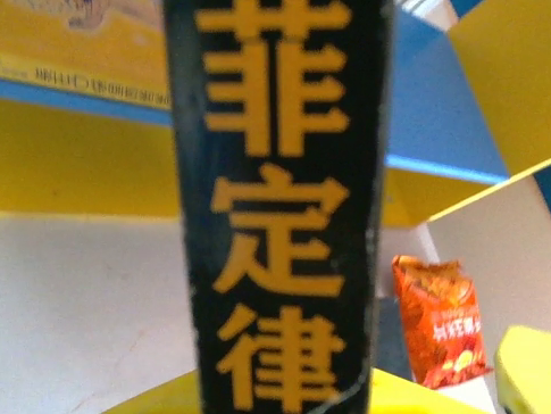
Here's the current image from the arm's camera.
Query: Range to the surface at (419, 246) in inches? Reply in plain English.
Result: Around 22.3 inches.
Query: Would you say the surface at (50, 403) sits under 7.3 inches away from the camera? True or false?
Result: False
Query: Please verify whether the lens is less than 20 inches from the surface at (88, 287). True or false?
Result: True
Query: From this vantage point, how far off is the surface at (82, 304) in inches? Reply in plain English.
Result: About 11.9 inches from the camera.
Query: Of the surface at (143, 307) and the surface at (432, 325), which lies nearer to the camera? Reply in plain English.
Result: The surface at (143, 307) is nearer.
